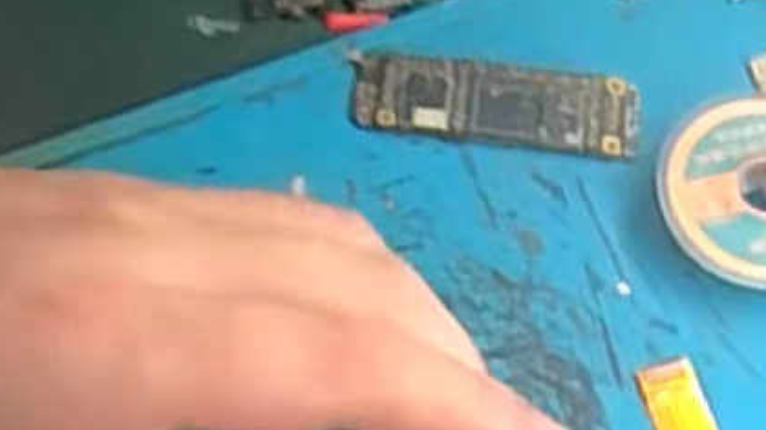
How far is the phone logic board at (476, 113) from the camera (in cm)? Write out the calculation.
Endpoints: (349, 88), (638, 124)
True size ≈ 6.6 cm
Size in pixels = √((638 - 349)² + (124 - 88)²) = 291 px
Focal length ≈ 1340 px
Distance from the camera = focal length · true size / size in pixels = 1340 · 6.6 / 291 = 30.4 cm
